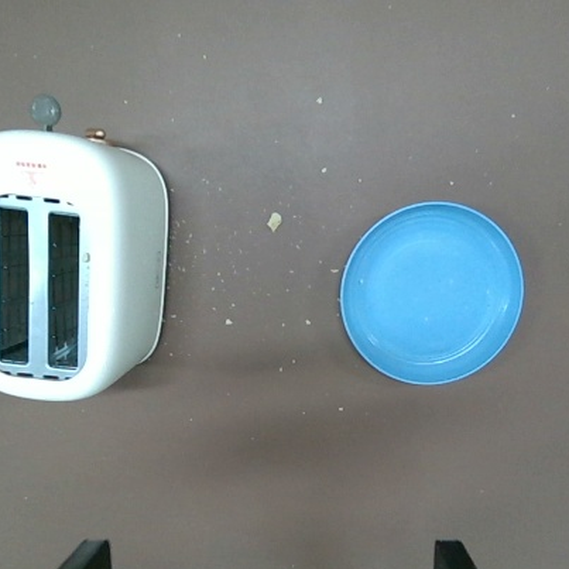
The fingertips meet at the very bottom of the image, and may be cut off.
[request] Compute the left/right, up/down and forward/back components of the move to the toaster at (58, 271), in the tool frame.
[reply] Left by 20.4 cm, up by 9.8 cm, forward by 30.8 cm
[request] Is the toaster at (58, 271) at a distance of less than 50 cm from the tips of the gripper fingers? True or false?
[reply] True
